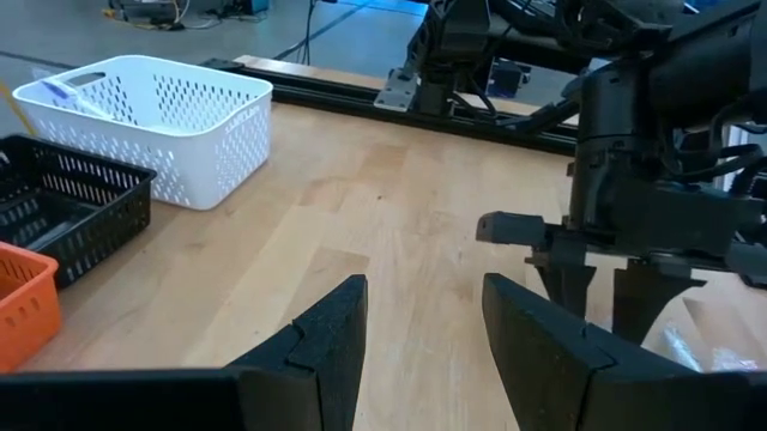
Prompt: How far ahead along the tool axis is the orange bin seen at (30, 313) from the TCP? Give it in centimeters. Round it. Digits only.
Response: 10

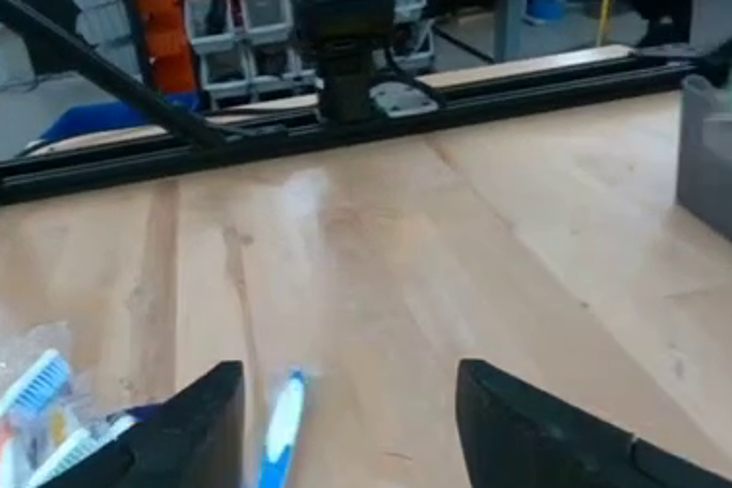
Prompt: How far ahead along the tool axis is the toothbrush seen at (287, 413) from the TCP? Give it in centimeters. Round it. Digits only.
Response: 16

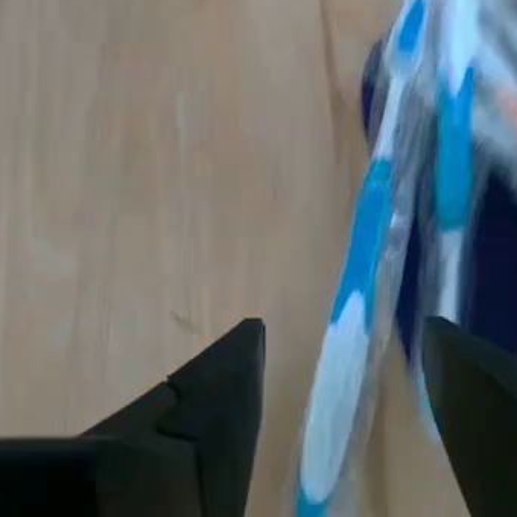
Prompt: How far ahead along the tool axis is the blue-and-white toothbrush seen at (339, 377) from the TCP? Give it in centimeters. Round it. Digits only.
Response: 3

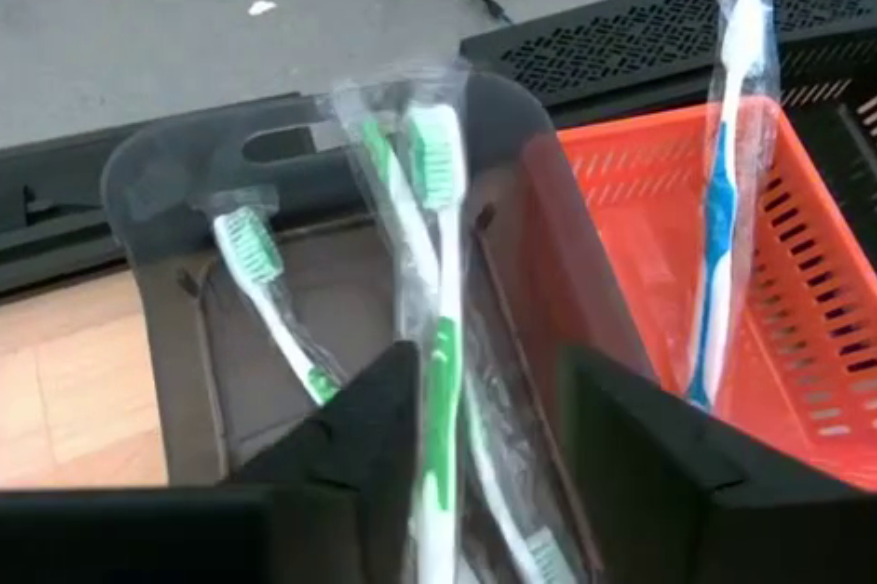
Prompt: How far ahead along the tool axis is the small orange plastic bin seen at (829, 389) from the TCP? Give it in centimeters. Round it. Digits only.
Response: 11

